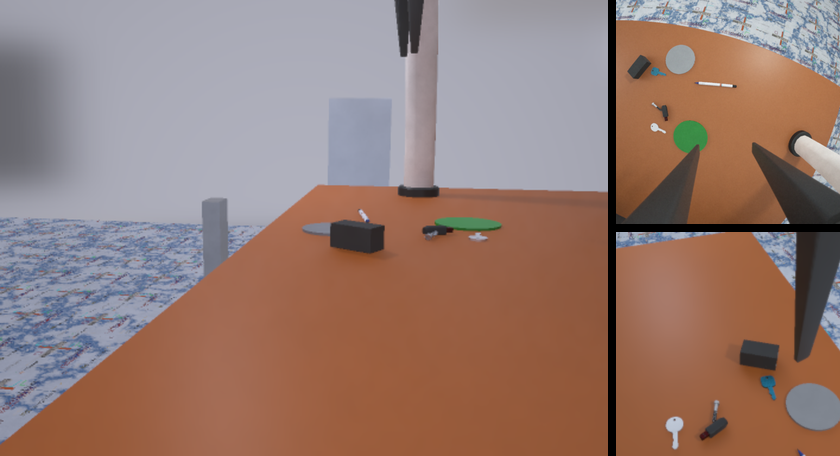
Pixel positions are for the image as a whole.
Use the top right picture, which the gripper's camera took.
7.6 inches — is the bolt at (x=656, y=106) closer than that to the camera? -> No
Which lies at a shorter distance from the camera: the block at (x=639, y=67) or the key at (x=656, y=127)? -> block
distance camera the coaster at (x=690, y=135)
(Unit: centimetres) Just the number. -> 40.4
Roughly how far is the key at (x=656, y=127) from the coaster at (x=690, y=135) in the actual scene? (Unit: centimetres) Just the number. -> 10.5
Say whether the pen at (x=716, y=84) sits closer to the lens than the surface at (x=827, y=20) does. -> Yes
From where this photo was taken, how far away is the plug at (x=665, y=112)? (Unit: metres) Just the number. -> 0.377
